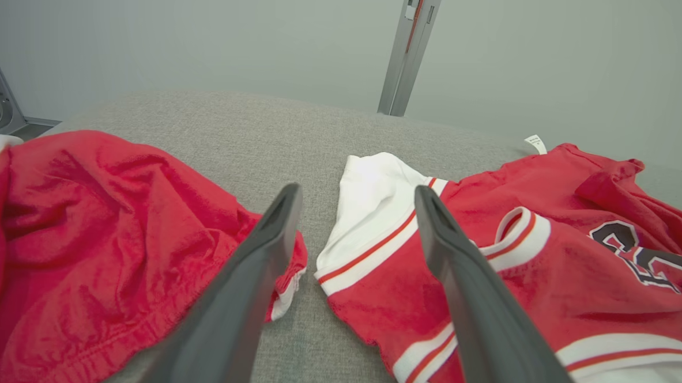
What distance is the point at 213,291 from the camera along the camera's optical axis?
2.60 inches

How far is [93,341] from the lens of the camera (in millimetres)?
133

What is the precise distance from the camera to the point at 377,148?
1.052 feet

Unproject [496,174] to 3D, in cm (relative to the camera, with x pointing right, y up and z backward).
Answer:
(16.8, 1.9, -29.7)

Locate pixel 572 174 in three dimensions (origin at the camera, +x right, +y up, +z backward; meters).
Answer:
(0.247, 0.018, -0.287)

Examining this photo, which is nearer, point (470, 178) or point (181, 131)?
point (470, 178)

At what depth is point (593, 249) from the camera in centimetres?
14.9

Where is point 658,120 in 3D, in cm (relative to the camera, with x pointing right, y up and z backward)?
(89.4, 20.0, -71.4)

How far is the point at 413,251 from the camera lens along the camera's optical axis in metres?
0.21

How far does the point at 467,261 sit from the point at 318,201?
17.4 centimetres

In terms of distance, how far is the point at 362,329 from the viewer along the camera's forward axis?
0.16 meters

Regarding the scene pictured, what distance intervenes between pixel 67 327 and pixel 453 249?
176 mm

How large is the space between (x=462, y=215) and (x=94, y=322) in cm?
24.8

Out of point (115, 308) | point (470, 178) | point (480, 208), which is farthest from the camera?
point (470, 178)

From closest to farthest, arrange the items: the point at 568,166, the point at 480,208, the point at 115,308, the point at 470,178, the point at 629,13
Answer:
the point at 115,308
the point at 480,208
the point at 470,178
the point at 568,166
the point at 629,13

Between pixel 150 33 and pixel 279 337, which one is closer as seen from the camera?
pixel 279 337

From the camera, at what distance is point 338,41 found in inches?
24.75

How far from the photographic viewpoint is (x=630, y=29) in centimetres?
58.1

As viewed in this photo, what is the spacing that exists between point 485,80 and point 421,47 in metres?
0.19

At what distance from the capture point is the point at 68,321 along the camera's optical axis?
13.3cm

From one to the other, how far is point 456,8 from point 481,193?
524mm

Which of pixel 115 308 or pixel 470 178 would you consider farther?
pixel 470 178

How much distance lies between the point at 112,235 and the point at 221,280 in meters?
0.15
